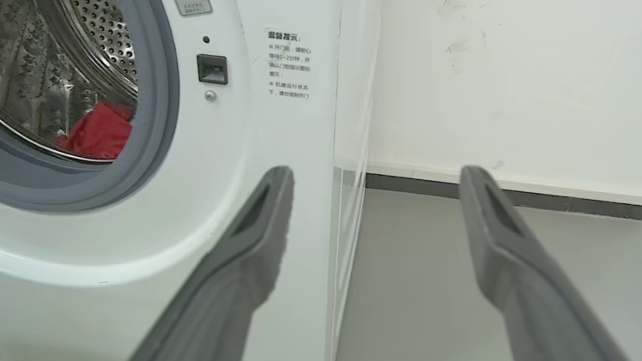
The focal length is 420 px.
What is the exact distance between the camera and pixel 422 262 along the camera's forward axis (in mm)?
843

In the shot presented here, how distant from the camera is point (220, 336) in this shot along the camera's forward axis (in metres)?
0.073

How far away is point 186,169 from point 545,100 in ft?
2.498

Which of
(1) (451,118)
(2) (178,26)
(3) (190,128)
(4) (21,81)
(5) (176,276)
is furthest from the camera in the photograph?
(1) (451,118)

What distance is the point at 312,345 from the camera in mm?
464

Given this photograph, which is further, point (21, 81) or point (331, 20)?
point (21, 81)

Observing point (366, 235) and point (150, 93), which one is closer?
point (150, 93)

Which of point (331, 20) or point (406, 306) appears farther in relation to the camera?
point (406, 306)

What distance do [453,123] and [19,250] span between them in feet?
2.554

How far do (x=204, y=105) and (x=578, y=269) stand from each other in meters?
0.802

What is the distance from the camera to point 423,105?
3.004ft

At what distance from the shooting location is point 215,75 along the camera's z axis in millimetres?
337

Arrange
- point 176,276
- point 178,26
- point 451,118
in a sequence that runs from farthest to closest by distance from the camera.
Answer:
point 451,118 → point 176,276 → point 178,26

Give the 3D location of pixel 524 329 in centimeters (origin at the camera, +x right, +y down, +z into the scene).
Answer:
(3.7, 2.7, 7.4)

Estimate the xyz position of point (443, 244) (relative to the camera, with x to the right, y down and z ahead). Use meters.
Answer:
(0.257, 0.135, 0.886)

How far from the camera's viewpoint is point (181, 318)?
7.3 cm

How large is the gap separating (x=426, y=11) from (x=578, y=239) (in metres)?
0.598

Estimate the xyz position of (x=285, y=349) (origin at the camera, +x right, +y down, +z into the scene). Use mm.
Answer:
(-38, 181, 477)

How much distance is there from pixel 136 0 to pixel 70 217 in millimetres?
248

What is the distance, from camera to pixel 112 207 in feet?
1.440

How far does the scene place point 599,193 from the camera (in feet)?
2.990

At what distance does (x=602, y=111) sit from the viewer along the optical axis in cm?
82.7

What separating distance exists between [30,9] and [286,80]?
61.4cm
